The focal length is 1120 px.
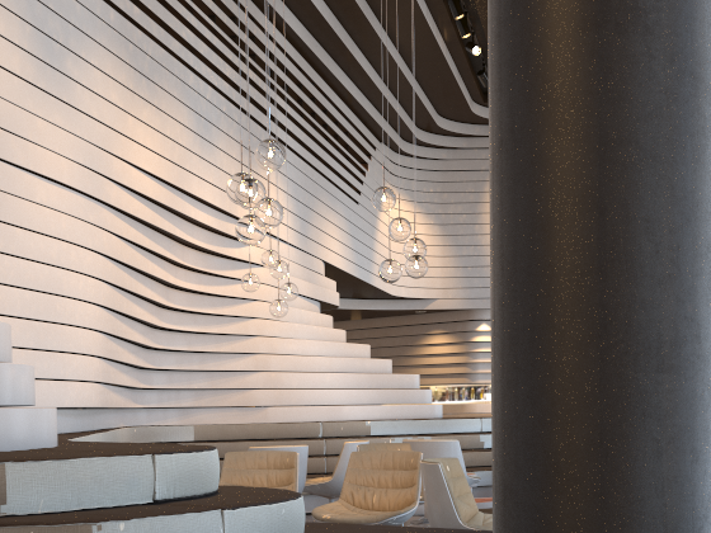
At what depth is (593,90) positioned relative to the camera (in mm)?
1769

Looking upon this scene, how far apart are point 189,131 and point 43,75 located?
2.55 meters

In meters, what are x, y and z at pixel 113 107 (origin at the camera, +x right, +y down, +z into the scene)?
(-1.72, -1.11, 8.24)

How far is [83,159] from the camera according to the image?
25.2 feet

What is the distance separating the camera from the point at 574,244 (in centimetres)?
175

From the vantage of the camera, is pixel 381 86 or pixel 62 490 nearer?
pixel 62 490

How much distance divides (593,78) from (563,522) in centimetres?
68

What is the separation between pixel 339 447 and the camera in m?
11.6

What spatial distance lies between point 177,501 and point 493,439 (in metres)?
2.21

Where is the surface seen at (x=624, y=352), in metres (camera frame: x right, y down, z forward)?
(0.41, 0.13, 1.71)

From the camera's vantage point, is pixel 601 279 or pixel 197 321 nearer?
pixel 601 279

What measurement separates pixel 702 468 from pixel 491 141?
0.64 m

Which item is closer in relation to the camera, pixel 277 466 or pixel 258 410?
pixel 277 466

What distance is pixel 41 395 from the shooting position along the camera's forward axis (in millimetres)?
6843

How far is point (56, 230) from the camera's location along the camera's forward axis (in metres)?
7.22

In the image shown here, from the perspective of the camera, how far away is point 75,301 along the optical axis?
743 centimetres

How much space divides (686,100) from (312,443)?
9952 mm

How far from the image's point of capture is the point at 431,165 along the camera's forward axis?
63.9ft

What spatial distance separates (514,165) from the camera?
72.4 inches

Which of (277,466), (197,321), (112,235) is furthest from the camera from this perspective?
(197,321)

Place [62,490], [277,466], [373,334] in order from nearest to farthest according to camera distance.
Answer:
1. [62,490]
2. [277,466]
3. [373,334]

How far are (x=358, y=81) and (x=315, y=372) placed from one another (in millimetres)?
4859

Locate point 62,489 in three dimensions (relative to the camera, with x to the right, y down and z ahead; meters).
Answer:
(-0.93, 0.70, 3.48)
